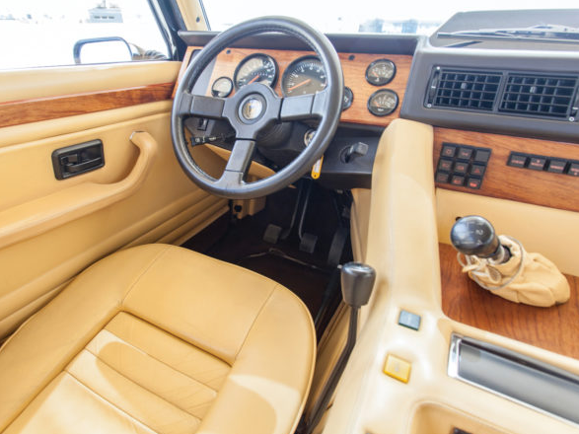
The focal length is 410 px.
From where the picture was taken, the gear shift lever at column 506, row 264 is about 570 millimeters away.
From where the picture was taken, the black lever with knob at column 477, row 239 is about 522 millimeters away.
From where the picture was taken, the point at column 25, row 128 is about 773 millimeters away.
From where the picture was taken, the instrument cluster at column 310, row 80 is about 1014 millimeters away.
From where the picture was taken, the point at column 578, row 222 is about 705 millimeters away.
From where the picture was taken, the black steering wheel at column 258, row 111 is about 856 millimeters away.
